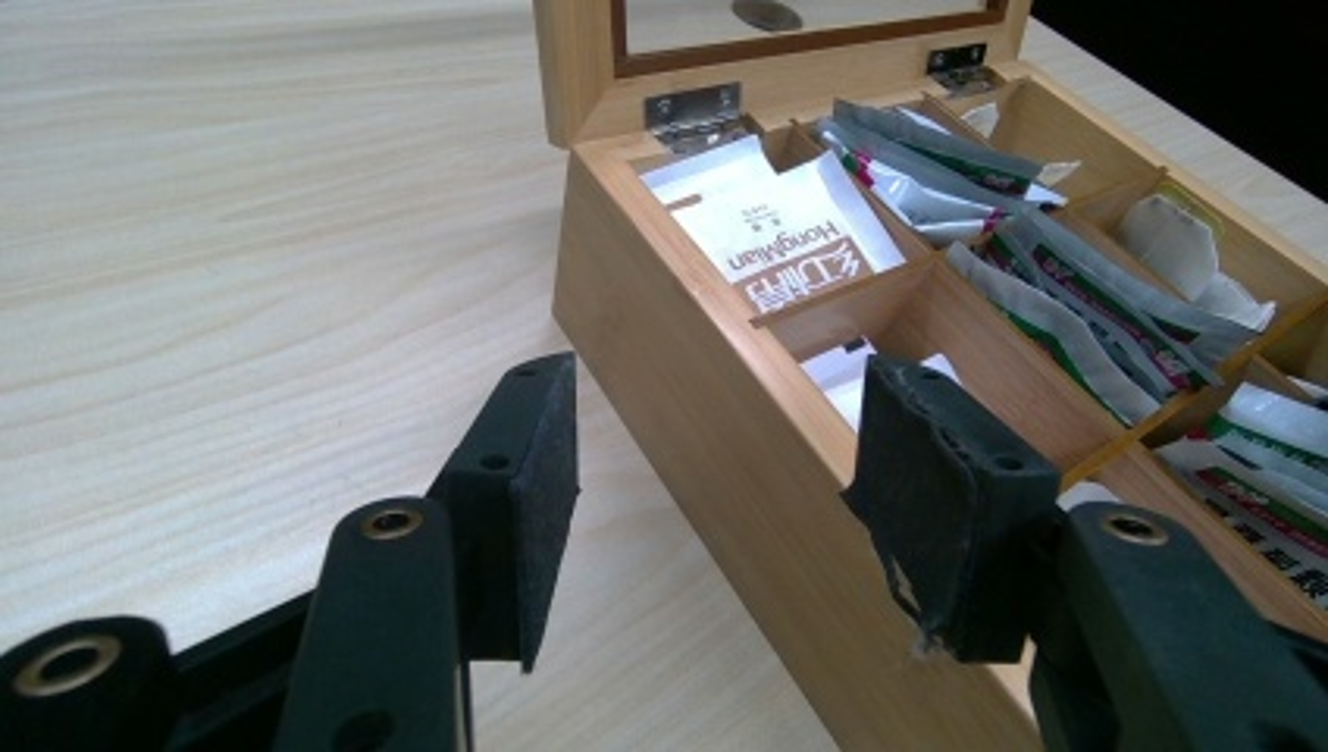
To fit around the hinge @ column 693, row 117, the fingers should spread 19 millimeters.
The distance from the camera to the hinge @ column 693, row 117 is 219 millimeters.
